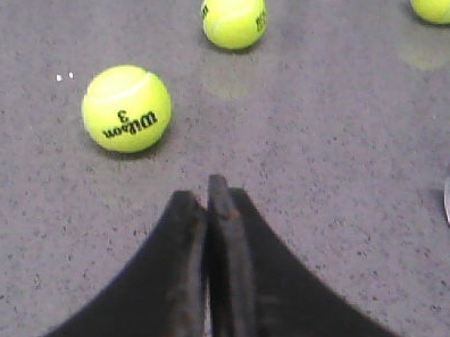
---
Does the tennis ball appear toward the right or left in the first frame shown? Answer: Left
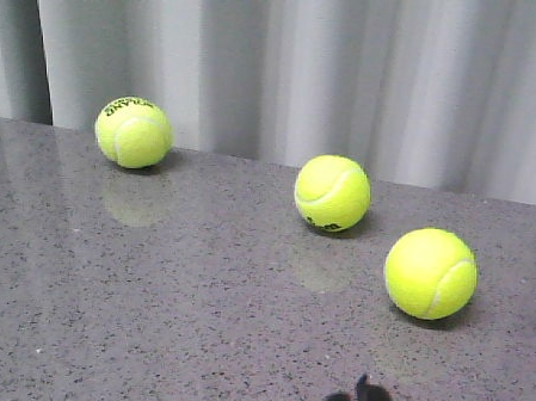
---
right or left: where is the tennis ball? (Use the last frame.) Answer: Right
